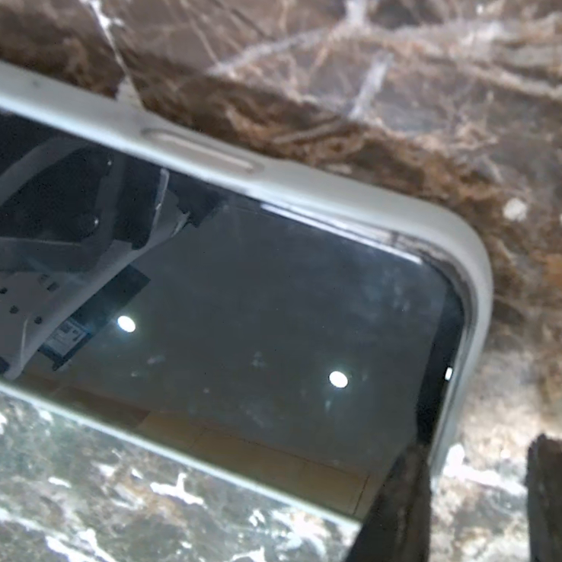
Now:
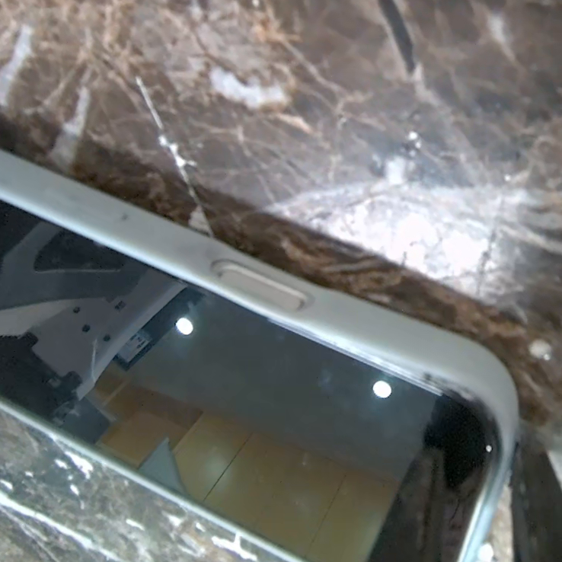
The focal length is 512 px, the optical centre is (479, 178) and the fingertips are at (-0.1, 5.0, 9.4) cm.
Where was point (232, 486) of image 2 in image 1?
[175, 406]
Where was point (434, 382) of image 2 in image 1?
[401, 243]
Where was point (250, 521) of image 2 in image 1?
[197, 448]
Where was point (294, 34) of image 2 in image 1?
out of view
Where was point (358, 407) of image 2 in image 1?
[314, 284]
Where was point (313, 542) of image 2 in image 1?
[270, 461]
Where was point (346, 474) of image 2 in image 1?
[305, 370]
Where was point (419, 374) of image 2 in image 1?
[384, 233]
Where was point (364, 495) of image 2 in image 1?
[326, 395]
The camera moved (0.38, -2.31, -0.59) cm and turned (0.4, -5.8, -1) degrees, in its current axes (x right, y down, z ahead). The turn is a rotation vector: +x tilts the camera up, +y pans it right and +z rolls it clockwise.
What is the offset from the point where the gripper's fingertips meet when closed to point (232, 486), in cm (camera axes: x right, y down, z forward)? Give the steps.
In image 1: (175, 406)
Lens distortion: small
Corrected for the turn = (175, 406) rotated by (-0.4, 5.8, 1) degrees = (237, 394)
Shift in y = 394 − 486 = -92 px
Pixels from centre = 394 − 178 = 216 px
Depth = (focal length × move down − pixels from centre × move ahead) ÷ shift = (512 × (-2.31) − 216 × (-0.59)) ÷ (-92) = (-1182.72 − (-127.44)) ÷ (-92) = -1055.28 ÷ (-92) = 11.5 cm
Right of the camera ≈ -5.5 cm
Down from the camera ≈ 6.5 cm
Offset = (right, down, depth) − fingertips = (-5.5, 6.5, 11.5) − (-0.1, 5.0, 9.4) = (-5.4, 1.5, 2.1) cm
Between the fingers? no
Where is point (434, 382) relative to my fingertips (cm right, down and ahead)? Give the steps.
In image 1: (401, 243)
Lens distortion: small
Corrected for the turn = (401, 243) rotated by (-0.4, 5.8, 1) degrees = (452, 245)
Shift in y = 245 − 382 = -137 px
Pixels from centre = 245 − 178 = 67 px
Depth = (focal length × move down − pixels from centre × move ahead) ÷ shift = (512 × (-2.31) − 67 × (-0.59)) ÷ (-137) = (-1182.72 − (-39.53)) ÷ (-137) = -1143.19 ÷ (-137) = 8.3 cm
Right of the camera ≈ -0.7 cm
Down from the camera ≈ 3.1 cm
Offset = (right, down, depth) − fingertips = (-0.7, 3.1, 8.3) − (-0.1, 5.0, 9.4) = (-0.6, -1.9, -1.1) cm
Between the fingers? no
